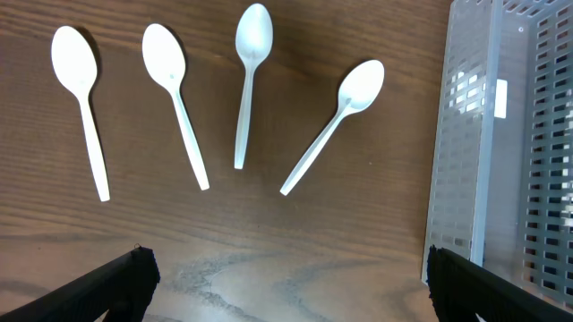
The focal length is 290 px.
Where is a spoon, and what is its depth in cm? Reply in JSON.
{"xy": [361, 85], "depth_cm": 30.4}
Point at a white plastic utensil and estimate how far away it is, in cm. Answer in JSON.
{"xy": [72, 54], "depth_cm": 27.8}
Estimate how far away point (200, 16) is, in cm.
30.5
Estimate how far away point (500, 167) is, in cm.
31.6
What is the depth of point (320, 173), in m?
0.299
